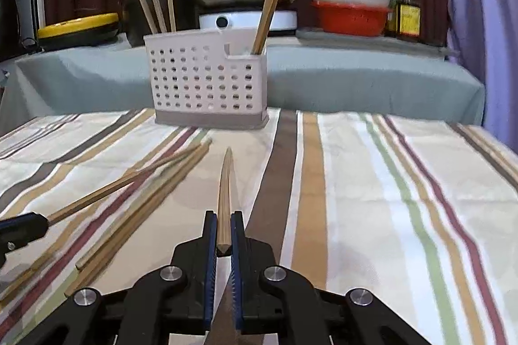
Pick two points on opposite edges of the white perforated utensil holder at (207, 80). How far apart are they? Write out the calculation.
True size: about 14.4 cm
Edges: (204, 30), (207, 127)
Size in pixels = sqrt((207 - 204)^2 + (127 - 30)^2) = 97 px
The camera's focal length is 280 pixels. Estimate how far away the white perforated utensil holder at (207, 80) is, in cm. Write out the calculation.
Distance from the camera = focal length * true size / size in pixels = 280 * 14.4 / 97 = 41.6 cm
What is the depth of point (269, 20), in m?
0.314
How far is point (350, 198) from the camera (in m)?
0.231
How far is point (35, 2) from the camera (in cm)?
89.6
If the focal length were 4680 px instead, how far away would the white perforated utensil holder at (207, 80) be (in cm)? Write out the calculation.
Distance from the camera = focal length * true size / size in pixels = 4680 * 14.4 / 97 = 694.8 cm
